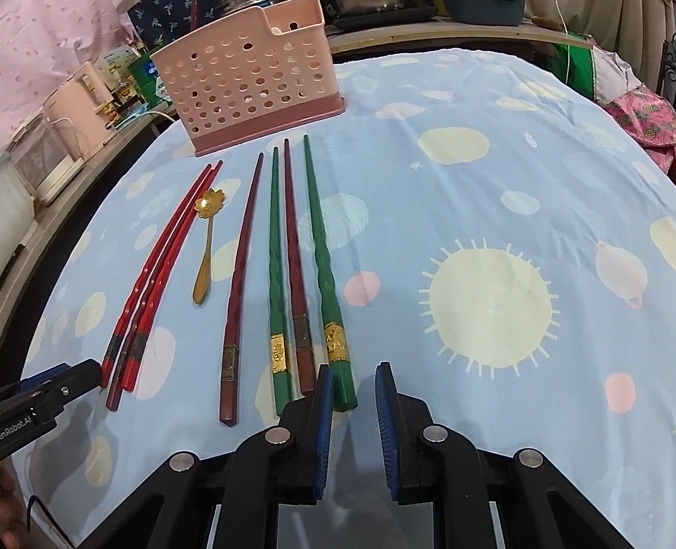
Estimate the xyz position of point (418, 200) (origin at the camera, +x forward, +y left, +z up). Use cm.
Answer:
(18.2, -4.8, 4.5)

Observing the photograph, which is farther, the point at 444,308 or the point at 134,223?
the point at 134,223

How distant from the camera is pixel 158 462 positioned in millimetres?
121

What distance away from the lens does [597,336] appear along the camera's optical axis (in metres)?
0.104

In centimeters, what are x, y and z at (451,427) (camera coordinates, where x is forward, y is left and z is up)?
(10.3, -4.3, -5.7)

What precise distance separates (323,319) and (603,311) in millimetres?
138

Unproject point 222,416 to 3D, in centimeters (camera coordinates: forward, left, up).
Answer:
(12.5, 5.3, -6.3)

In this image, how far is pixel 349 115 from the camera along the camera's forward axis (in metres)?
0.287

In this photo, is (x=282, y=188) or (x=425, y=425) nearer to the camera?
(x=425, y=425)

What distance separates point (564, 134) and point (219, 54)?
1.076ft

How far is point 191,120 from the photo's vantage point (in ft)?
0.995

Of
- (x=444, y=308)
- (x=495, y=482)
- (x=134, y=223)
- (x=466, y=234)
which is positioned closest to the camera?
(x=495, y=482)

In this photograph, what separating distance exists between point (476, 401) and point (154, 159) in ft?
1.597

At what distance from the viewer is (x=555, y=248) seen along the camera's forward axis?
136 mm

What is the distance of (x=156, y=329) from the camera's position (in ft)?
0.585

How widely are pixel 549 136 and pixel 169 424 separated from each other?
0.330 meters

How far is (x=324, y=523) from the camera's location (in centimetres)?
9.1

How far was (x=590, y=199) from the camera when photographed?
14.9cm

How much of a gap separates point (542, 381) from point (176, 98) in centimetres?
40.0

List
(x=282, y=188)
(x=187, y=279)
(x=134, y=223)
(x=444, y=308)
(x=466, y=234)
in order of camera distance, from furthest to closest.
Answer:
(x=134, y=223), (x=282, y=188), (x=187, y=279), (x=466, y=234), (x=444, y=308)

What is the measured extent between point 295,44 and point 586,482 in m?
0.376

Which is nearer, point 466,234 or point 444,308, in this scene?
point 444,308

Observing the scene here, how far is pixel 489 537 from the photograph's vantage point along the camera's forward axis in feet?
0.124
